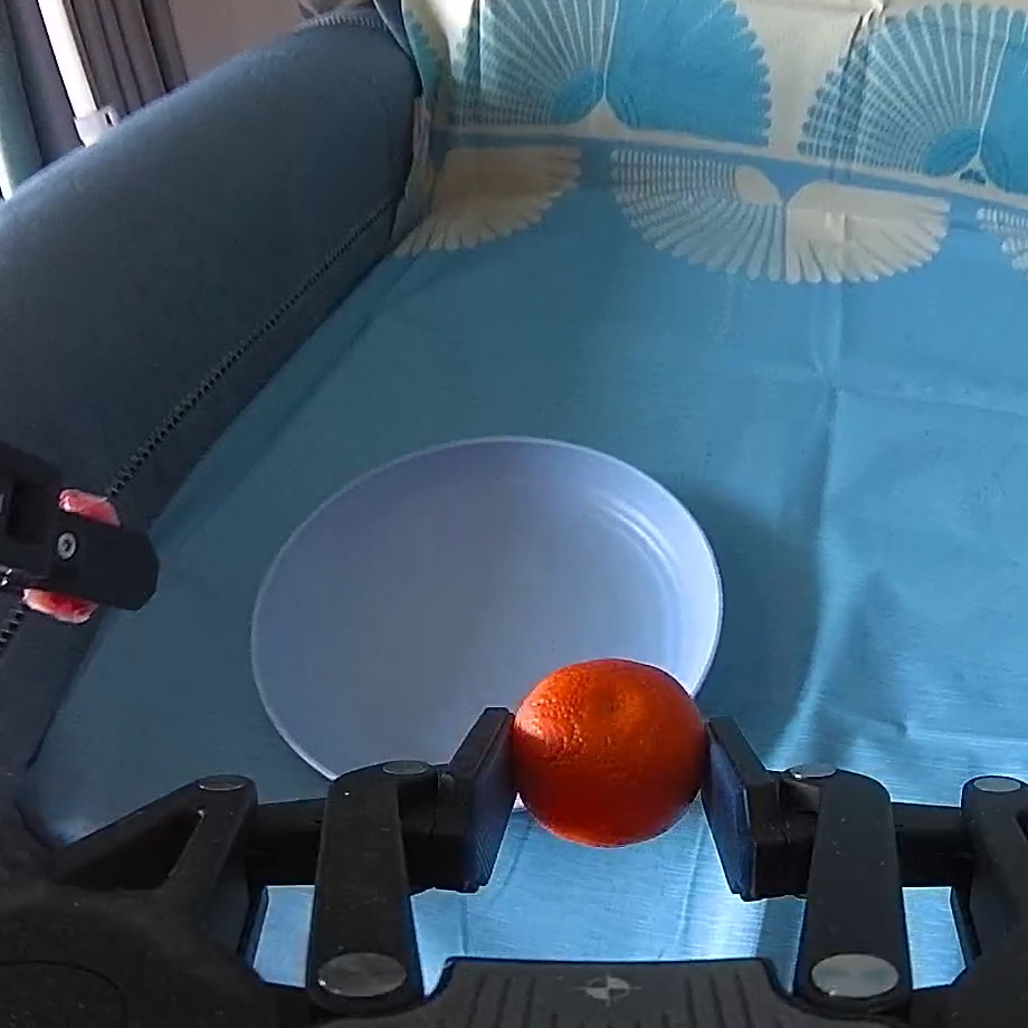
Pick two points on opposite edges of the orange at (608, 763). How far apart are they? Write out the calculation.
Real size ≈ 3.0 cm
Edge pixels: (608, 659), (608, 846)
Apparent size = 846 - 659 = 187 px
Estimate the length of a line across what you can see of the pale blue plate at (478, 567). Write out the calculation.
Real size ≈ 19.5 cm
Edge pixels: (253, 654), (703, 533)
Apparent size = √((703 - 253)² + (654 - 533)²) = 466 px
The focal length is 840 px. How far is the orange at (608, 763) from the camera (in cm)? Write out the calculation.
Depth = focal length · real size / apparent size = 840 · 3.0 / 187 = 13.5 cm
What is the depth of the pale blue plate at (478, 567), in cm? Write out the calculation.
Depth = focal length · real size / apparent size = 840 · 19.5 / 466 = 35.2 cm
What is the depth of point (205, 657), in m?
0.33
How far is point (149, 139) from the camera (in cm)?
42.3
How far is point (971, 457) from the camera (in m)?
0.41
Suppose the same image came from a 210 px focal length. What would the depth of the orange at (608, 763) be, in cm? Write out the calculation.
Depth = focal length · real size / apparent size = 210 · 3.0 / 187 = 3.4 cm
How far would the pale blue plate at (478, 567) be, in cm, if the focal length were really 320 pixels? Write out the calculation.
Depth = focal length · real size / apparent size = 320 · 19.5 / 466 = 13.4 cm
